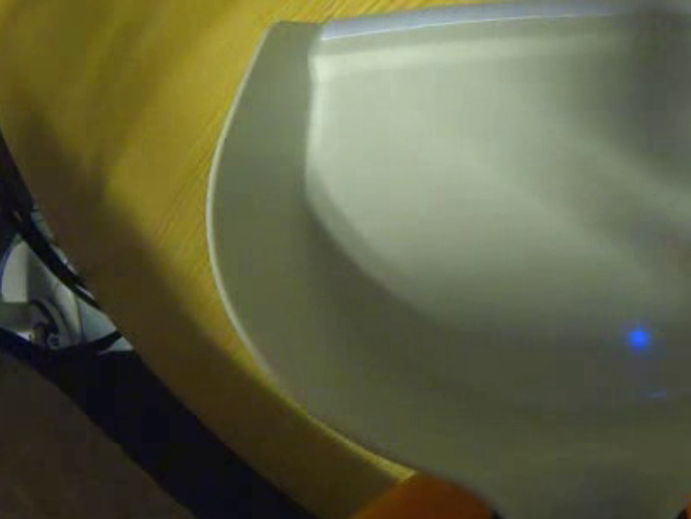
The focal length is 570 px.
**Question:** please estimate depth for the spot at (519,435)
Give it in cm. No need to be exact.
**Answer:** 13 cm

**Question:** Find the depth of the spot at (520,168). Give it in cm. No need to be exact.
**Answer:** 16 cm

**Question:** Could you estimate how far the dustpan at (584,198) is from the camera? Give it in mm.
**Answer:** 154 mm

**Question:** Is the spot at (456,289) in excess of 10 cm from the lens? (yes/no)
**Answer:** Yes

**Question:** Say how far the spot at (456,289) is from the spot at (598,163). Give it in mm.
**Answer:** 62 mm

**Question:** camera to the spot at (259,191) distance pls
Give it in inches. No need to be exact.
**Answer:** 7 in

